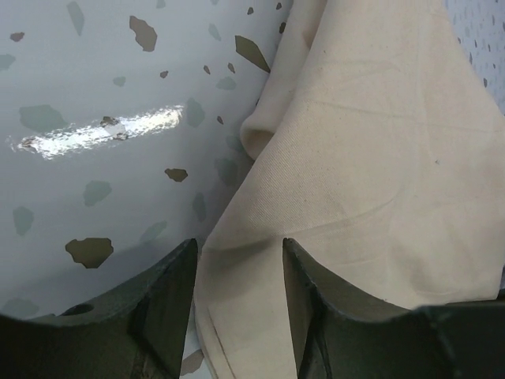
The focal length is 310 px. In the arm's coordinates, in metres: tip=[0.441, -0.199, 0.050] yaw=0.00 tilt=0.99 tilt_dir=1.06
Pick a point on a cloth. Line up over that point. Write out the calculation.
Cloth: at (379, 170)
Going straight down, the gripper lands at: (231, 240)
Gap right in the image: about 0.084 m
Gap up in the image: about 0.037 m
Image right, in the arm's axes = (cos(yaw), sin(yaw)) = (cos(0.00), sin(0.00)) = (1.000, 0.000)
Image up, in the arm's axes = (-sin(yaw), cos(yaw)) = (0.000, 1.000)
Move = gap right * image right + gap up * image up = 0.084 * (1.000, 0.000) + 0.037 * (0.000, 1.000) = (0.084, 0.037) m
New position = tip + move = (0.441, -0.199) + (0.084, 0.037) = (0.525, -0.162) m
Distance to move = sqrt(0.084^2 + 0.037^2) = 0.092 m
Lined up before the move (within 0.02 m)? 0.092 >= 0.02, so no
